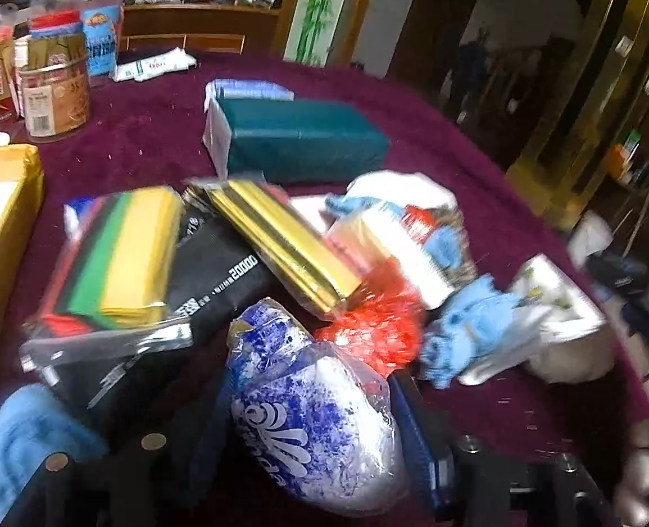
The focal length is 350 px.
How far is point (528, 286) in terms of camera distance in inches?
8.51

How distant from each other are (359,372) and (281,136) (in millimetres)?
195

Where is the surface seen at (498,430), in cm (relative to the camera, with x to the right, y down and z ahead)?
(10.5, 9.7, 17.0)

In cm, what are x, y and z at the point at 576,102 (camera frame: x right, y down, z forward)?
(148.8, -97.2, 146.9)

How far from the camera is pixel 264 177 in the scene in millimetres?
266

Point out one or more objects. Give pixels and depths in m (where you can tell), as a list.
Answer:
- yellow tray [0, 257]
- black packet [182, 307]
- blue cloth [17, 436]
- blue-and-white bag [315, 413]: 0.093 m
- teal box [298, 136]: 0.253 m
- red mesh [371, 319]

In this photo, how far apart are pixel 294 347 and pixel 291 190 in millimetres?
190

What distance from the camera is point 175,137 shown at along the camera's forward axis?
304 millimetres

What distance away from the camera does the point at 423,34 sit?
377.1 centimetres

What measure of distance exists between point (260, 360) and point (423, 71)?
5136mm

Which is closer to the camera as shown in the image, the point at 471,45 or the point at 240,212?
the point at 240,212

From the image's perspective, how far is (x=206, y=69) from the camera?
49.2 centimetres

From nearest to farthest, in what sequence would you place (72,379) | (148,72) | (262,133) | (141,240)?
(72,379)
(141,240)
(262,133)
(148,72)

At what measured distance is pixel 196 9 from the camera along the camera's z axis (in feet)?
2.780

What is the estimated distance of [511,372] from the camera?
0.205 m

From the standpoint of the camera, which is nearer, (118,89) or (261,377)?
(261,377)

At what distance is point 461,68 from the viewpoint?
2.630 meters

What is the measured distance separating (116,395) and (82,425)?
22 mm
